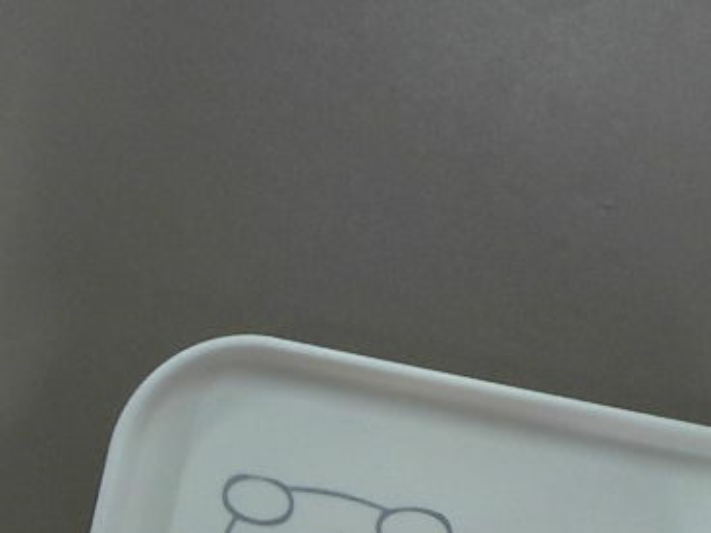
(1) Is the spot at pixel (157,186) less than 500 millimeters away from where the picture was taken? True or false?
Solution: True
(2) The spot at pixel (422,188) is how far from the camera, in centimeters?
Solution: 24.5 centimeters
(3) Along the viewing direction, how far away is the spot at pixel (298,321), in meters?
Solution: 0.241 meters
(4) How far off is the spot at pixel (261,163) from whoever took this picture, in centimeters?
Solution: 24.4 centimeters
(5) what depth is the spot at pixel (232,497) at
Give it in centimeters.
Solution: 23.4 centimeters
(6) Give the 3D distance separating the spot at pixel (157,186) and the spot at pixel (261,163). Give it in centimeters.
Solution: 2.9 centimeters
